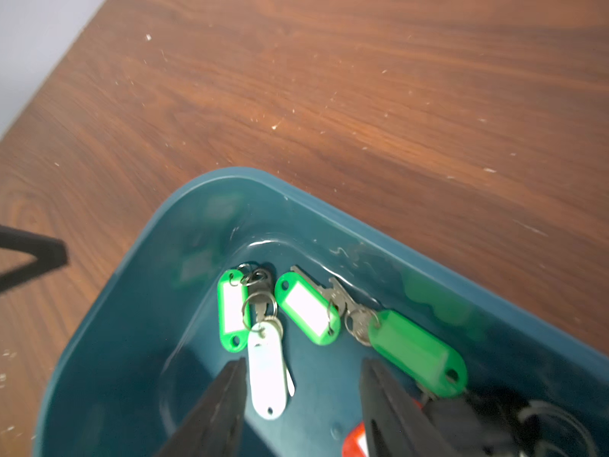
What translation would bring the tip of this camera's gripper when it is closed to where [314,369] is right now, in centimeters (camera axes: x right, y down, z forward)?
(1.0, 2.4, 5.1)

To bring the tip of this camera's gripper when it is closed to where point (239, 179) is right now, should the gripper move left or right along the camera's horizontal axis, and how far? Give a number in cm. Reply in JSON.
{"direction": "left", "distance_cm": 2.8}

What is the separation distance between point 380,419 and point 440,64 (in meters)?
0.213

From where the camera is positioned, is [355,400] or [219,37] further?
[219,37]

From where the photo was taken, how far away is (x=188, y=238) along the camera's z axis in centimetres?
13.8

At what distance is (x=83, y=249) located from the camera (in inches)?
9.03

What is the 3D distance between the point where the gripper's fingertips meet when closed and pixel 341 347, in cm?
5.8

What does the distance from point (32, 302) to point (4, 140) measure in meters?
0.275

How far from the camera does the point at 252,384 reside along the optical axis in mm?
147

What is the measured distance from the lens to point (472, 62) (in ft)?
0.603

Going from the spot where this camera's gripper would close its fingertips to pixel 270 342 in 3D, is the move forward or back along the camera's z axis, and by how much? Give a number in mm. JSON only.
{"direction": "forward", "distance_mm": 58}

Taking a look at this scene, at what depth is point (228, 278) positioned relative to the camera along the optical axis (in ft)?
0.549

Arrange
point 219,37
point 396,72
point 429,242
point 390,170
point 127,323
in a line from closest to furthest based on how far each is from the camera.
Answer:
point 127,323, point 429,242, point 390,170, point 396,72, point 219,37

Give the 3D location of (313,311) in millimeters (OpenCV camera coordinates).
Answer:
(5, 45, 150)

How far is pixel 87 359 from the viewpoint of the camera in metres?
0.121

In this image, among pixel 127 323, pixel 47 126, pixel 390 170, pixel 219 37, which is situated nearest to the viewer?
pixel 127 323

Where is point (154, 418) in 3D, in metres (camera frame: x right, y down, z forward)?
(-0.092, 0.108, 0.151)

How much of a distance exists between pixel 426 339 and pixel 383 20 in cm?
22.9

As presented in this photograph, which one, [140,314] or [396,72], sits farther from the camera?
[396,72]

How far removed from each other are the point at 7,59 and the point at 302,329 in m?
0.538

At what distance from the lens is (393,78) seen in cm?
19.7

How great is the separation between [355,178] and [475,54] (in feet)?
0.378

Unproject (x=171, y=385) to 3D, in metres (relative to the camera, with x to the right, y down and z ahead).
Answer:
(-0.086, 0.095, 0.161)

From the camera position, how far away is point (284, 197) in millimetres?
120

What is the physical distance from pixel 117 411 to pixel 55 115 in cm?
37.6

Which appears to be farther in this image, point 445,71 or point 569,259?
point 445,71

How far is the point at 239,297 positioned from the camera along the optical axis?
16.2cm
